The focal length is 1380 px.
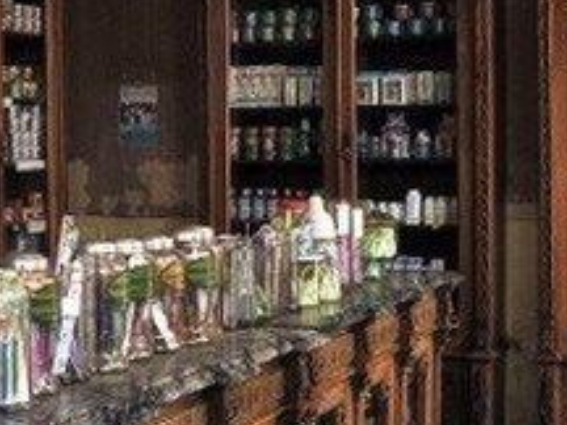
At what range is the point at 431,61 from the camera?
6883mm

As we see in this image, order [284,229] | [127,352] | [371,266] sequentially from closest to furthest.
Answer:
1. [127,352]
2. [284,229]
3. [371,266]

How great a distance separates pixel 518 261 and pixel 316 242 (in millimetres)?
2762

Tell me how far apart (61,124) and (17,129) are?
37cm

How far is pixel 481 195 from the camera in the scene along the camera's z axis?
655 cm

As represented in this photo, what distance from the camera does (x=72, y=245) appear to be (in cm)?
307

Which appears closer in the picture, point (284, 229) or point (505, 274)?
point (284, 229)

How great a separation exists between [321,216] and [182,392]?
1.53 metres

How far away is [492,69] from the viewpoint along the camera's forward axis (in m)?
6.53

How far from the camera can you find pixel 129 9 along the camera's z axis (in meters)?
7.54

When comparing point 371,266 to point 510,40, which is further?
point 510,40

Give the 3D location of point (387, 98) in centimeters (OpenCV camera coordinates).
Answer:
(50, -55, 681)

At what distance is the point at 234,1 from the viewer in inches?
275

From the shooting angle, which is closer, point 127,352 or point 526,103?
point 127,352

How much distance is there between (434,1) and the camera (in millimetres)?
6791

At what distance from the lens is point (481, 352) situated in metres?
6.59

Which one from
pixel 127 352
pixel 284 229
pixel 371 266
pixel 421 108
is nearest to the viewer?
pixel 127 352

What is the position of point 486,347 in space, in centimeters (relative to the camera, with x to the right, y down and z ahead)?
(93, 63, 659)

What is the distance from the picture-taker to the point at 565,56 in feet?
21.2

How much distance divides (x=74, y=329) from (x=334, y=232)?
1828 mm

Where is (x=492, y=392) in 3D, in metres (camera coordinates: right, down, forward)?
(0.96, 0.84, 6.61)

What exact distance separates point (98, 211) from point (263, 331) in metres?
4.07

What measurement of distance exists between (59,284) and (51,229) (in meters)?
4.23
